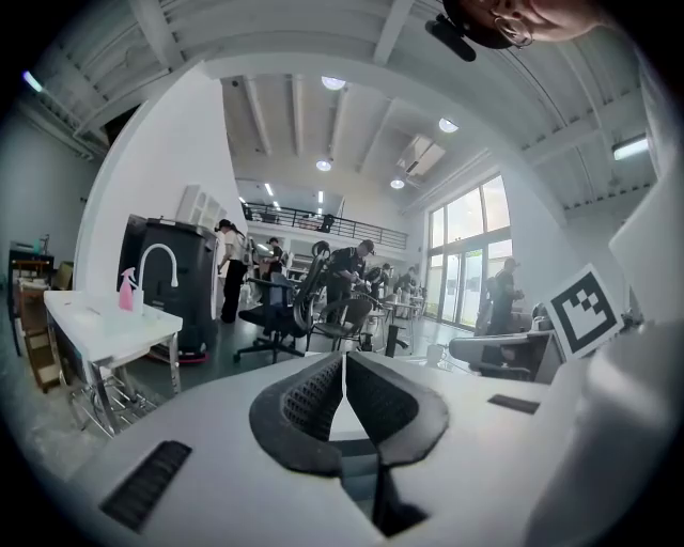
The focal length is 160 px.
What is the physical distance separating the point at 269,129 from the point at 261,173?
1.807 meters

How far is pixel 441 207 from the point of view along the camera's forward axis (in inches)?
209.11

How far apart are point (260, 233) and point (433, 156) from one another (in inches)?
258.18

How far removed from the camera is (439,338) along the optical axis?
2905 mm

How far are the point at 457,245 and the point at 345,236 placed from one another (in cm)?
407.7

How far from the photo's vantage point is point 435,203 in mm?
5232

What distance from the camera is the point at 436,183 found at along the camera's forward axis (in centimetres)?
469.1

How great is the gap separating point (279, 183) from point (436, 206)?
6.297 metres

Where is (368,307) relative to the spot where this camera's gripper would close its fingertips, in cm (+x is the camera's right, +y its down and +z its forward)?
(22.7, 26.3, 134.1)

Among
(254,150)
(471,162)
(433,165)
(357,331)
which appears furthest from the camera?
(254,150)

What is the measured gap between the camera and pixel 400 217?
666.3 cm

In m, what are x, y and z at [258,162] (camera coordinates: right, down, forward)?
(-3.561, -4.646, 5.571)

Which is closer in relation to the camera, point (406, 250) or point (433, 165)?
point (433, 165)

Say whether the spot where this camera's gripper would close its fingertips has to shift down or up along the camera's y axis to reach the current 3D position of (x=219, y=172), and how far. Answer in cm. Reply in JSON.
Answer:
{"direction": "up", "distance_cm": 193.6}

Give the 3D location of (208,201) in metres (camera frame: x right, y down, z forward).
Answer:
(-2.193, -1.176, 2.072)

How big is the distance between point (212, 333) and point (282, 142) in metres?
7.240

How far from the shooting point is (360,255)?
2.361 metres

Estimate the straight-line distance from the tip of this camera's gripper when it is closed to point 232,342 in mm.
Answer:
1829

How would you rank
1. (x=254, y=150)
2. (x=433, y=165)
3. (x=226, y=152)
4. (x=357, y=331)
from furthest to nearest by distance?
(x=254, y=150) → (x=433, y=165) → (x=226, y=152) → (x=357, y=331)

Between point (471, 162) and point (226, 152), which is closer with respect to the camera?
point (226, 152)

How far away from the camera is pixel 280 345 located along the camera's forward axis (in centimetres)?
131.8

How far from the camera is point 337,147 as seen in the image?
17.128ft

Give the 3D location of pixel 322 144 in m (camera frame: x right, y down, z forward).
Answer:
(-0.793, -4.997, 5.286)

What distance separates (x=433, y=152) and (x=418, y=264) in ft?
12.931

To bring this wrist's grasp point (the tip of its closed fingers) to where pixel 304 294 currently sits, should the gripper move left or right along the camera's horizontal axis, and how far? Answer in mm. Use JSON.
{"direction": "left", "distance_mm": 304}

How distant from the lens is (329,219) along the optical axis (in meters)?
6.390

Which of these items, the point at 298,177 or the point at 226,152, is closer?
the point at 226,152
